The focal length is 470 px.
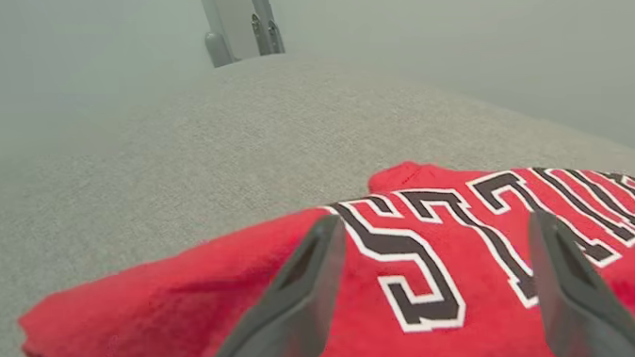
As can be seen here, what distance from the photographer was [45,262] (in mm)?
307

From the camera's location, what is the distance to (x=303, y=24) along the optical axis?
103.5 cm

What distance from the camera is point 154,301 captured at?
14.5 cm

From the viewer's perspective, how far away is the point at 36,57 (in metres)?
0.916

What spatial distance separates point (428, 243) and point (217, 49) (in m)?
1.020

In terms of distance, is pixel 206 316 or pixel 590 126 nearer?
pixel 206 316

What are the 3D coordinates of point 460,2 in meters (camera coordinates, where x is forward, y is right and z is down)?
(0.676, 0.212, -0.265)

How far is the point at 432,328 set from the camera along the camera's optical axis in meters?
0.140

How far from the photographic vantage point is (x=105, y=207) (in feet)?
1.120

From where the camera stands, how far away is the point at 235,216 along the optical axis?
29.5 cm

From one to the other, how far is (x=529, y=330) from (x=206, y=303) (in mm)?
99

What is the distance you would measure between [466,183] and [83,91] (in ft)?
3.113

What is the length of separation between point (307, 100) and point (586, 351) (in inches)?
14.63

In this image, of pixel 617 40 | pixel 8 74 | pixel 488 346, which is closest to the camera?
pixel 488 346

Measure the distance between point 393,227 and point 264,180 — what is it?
0.575 ft

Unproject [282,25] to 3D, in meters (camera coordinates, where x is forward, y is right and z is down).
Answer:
(1.103, -0.076, -0.346)

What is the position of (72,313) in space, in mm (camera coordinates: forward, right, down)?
(145, -68, 38)

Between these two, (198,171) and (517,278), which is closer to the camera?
(517,278)

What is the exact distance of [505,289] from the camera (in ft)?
0.463

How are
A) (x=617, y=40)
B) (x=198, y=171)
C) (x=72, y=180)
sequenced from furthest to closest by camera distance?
(x=617, y=40)
(x=72, y=180)
(x=198, y=171)

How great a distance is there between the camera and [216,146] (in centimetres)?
37.9

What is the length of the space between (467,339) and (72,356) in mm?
111

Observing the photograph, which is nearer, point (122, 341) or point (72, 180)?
point (122, 341)
